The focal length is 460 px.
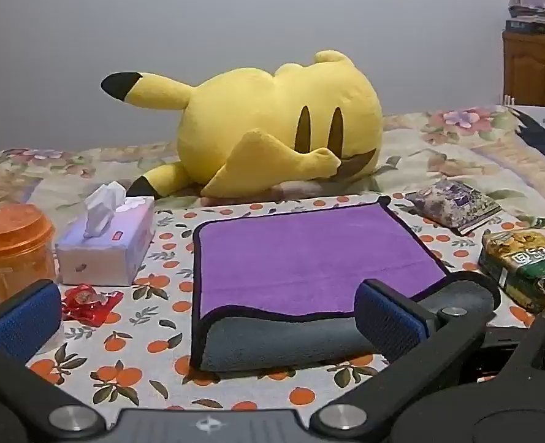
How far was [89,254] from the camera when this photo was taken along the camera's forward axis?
1.650ft

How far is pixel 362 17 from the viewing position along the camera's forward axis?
176.7cm

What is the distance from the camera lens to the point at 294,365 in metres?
0.40

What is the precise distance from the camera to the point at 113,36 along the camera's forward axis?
166.7 centimetres

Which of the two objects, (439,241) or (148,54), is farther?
(148,54)

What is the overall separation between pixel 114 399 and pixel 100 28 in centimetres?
169.3

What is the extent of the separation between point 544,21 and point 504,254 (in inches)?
64.94

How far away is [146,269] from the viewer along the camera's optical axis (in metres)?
0.56

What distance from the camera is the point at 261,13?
5.621 feet

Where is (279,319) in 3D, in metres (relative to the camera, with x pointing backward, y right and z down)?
(-0.415, 0.007, 0.091)

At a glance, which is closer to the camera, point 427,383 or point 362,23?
point 427,383

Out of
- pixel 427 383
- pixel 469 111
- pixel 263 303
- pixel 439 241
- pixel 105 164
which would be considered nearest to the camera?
pixel 427 383

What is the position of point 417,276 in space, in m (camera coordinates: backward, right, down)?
(-0.515, 0.171, 0.066)

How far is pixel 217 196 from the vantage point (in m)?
0.80

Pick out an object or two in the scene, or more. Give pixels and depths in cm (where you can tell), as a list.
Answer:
- purple towel (304,258): 56.9 cm
- orange bottle (14,249): 34.6 cm
- orange-print cloth (146,341): 42.7 cm
- yellow plush toy (268,134)

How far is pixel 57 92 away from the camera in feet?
5.66

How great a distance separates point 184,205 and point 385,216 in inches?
13.77

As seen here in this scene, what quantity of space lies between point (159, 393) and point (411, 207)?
1.635ft
